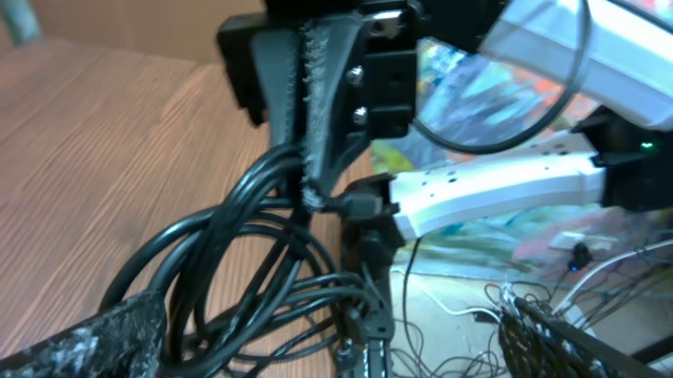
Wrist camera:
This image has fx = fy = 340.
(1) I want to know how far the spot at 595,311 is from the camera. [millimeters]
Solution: Close to 1090 mm.
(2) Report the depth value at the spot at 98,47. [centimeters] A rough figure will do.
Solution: Roughly 81 cm from the viewpoint.
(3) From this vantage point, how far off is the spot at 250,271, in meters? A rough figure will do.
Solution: The spot at 250,271 sits about 0.48 m away.
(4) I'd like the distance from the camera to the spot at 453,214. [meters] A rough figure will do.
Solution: Close to 0.36 m.
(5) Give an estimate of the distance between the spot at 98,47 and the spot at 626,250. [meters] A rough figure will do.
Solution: Roughly 1.97 m in a straight line.
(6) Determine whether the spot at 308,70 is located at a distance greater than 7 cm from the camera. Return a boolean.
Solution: True
